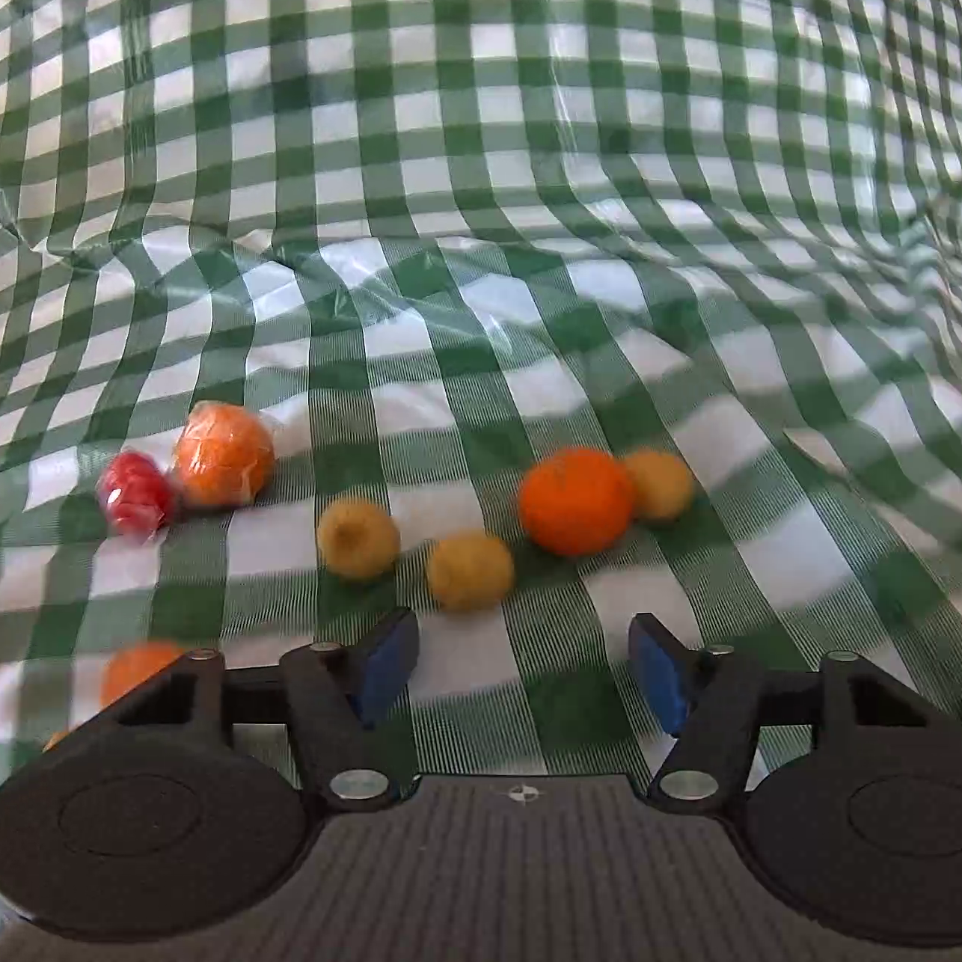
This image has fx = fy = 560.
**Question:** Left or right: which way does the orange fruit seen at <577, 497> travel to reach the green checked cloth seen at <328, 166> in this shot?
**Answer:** left

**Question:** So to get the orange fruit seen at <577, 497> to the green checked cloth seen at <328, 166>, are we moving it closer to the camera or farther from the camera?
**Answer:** farther

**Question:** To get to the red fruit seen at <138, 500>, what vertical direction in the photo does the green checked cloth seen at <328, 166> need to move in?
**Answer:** down

